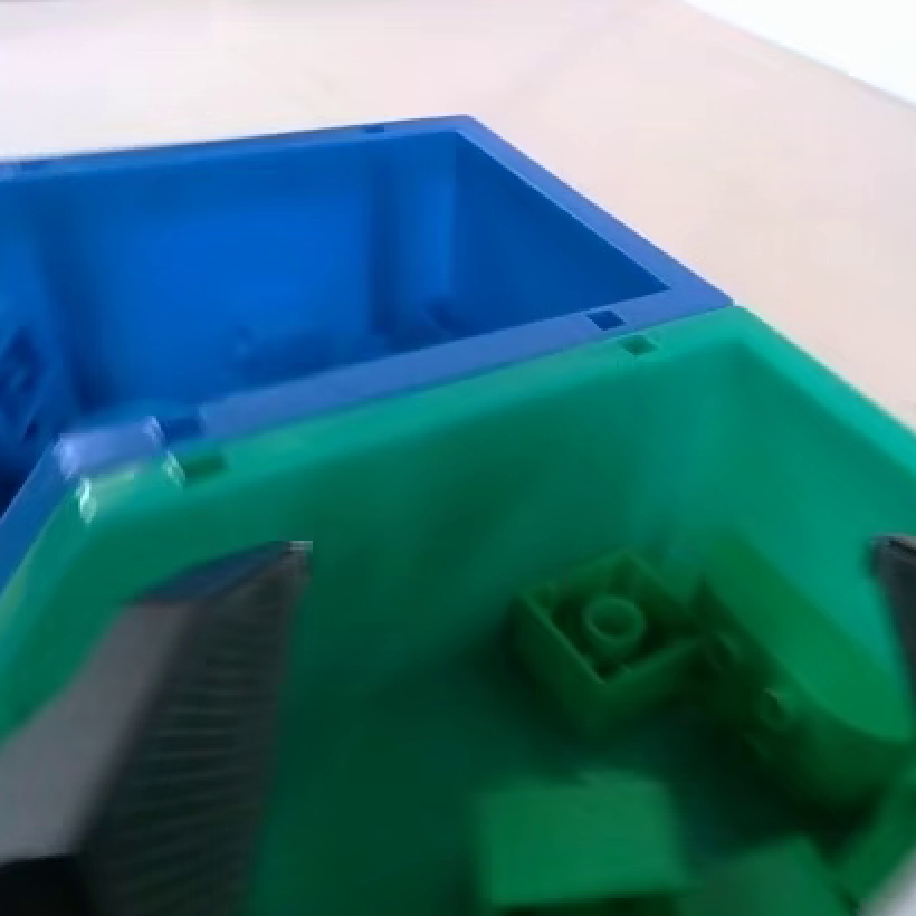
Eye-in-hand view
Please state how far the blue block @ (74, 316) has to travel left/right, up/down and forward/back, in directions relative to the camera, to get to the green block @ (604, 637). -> 13.3 cm right, 7.7 cm down, 3.2 cm back
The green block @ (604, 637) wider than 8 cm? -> nope
